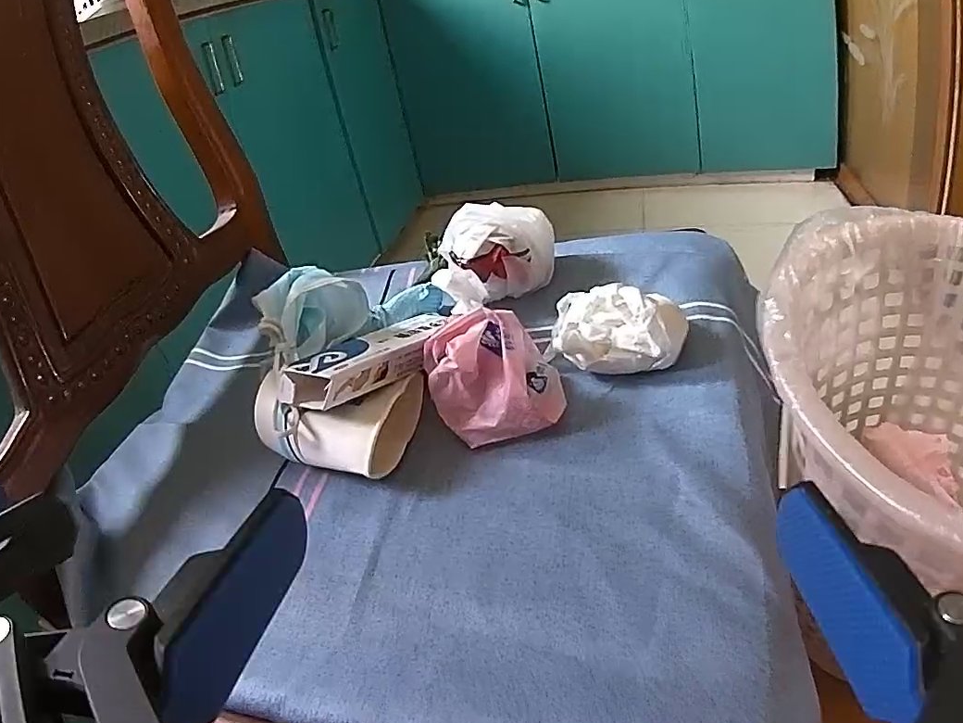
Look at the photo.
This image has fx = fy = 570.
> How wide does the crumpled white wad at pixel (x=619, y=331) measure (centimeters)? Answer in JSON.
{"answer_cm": 5.1}
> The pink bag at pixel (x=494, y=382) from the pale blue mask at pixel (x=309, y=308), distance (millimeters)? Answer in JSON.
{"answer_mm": 123}
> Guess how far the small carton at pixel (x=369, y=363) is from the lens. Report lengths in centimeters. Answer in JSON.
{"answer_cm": 28.8}
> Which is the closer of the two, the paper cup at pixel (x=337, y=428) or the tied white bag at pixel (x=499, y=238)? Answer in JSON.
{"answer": "paper cup"}
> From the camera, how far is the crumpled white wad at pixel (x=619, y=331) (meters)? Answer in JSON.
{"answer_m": 0.314}
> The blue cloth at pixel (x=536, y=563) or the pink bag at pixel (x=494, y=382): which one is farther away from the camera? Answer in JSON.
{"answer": "pink bag"}
